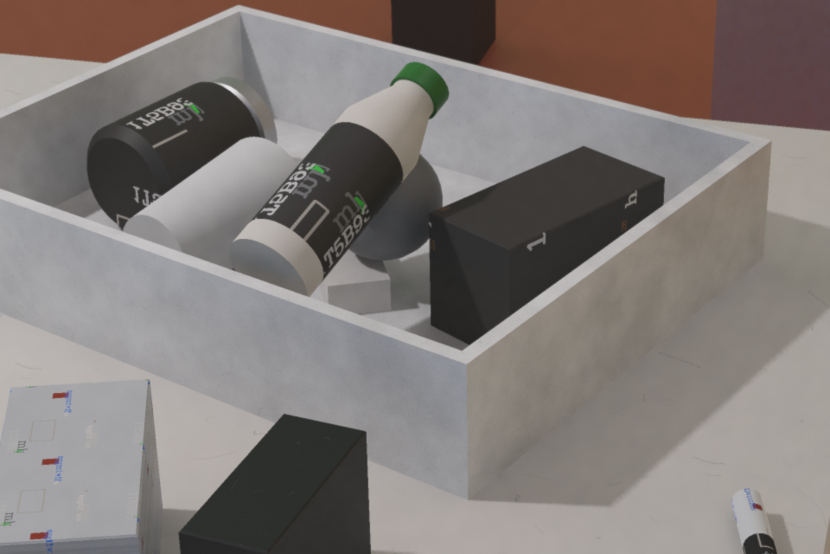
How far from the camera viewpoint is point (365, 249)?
1.06 m

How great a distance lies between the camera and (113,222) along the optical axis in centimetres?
118.0

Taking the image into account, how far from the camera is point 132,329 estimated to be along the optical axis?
40.23 inches

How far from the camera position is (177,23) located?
12.545 feet

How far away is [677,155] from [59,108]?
1.234 ft

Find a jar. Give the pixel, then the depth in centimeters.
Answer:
(171, 143), 113.3 centimeters

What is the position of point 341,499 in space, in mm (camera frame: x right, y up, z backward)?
(-31, -95, -829)

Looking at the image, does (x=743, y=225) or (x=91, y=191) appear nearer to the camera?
(x=743, y=225)

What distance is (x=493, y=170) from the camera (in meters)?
1.22

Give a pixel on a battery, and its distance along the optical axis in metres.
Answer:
(752, 523), 0.873 metres

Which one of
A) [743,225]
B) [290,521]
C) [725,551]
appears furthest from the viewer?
[743,225]

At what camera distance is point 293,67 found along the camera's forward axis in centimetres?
128.6

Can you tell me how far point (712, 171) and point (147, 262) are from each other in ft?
1.02

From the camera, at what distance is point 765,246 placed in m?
1.14

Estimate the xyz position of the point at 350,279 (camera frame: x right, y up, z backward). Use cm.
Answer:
(-3.6, -0.1, -106.8)

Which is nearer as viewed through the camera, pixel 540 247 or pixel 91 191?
pixel 540 247

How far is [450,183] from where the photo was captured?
121.9cm

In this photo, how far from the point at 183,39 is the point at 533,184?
0.31m

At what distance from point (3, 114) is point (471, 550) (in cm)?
43.9
